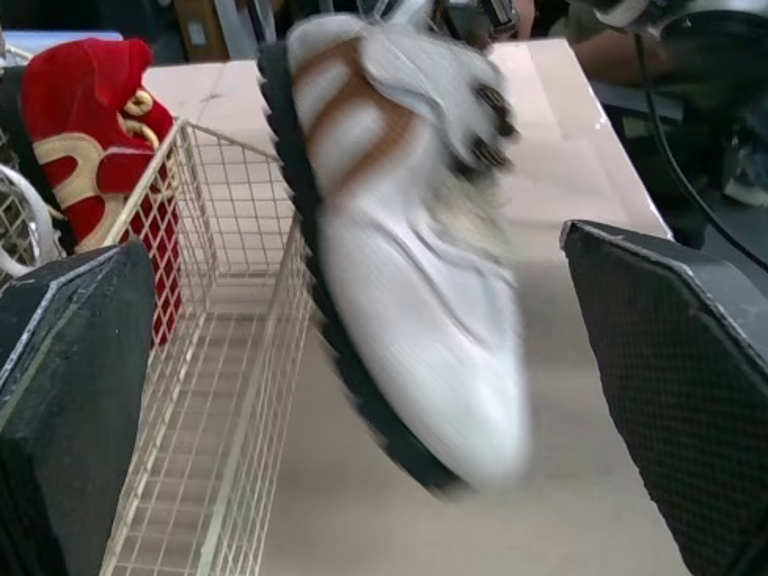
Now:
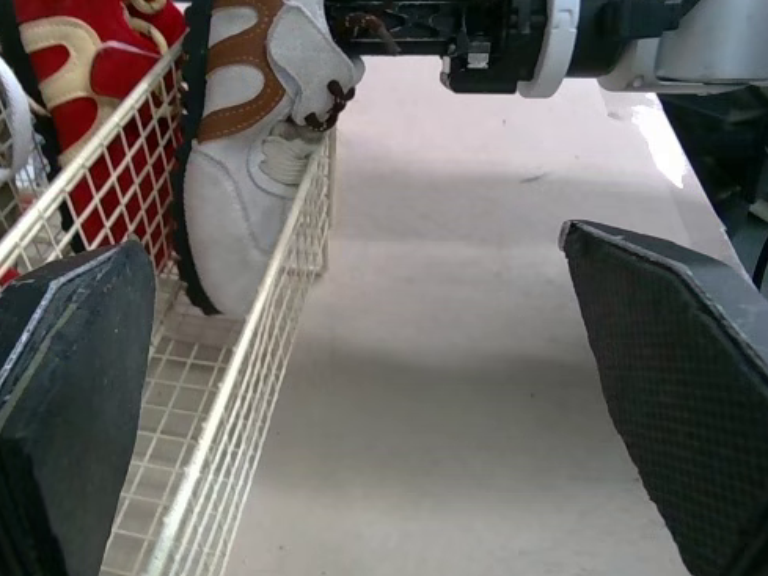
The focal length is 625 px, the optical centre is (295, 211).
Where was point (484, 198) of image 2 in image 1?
hidden
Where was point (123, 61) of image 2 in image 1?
[123, 163]
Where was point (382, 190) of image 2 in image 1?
hidden
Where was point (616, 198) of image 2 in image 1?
[573, 217]
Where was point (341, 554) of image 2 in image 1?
[355, 566]
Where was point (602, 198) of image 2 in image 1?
[560, 218]
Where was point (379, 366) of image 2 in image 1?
hidden
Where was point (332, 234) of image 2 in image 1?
hidden
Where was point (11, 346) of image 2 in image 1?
on the gripper
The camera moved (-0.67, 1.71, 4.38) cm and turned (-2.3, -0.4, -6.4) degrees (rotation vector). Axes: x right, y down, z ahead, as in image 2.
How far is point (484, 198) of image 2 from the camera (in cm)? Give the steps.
Same point in image 1: hidden, so can't triangulate
Depth by eye ≈ 41.6 cm
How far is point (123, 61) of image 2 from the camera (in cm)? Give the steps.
Same point in image 1: (123, 163)
Lens distortion: small
With the camera's turn undone = (123, 163) rotated by (2.3, 0.4, 6.4) degrees = (135, 119)
Disparity in y = 119 − 61 = 58 px
Pixels from centre = 119 − 211 = -92 px
Depth = (focal length × move down − pixels from centre × move ahead) / disparity = (625 × 1.71 − (-92) × 4.38) / 58 = (1068.75 − (-402.96)) / 58 = 1471.71 / 58 = 25.4 cm
